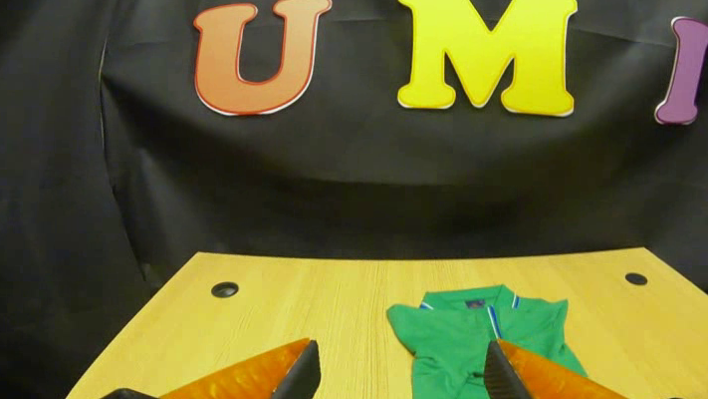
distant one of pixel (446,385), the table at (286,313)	table at (286,313)
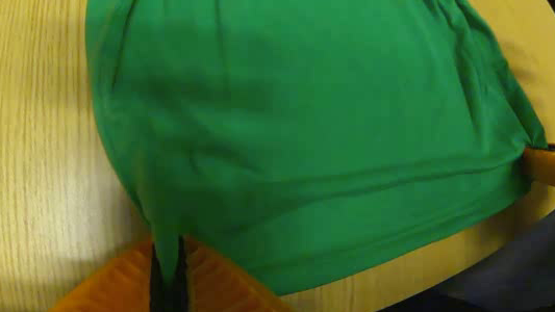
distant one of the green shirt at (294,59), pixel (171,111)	green shirt at (294,59)
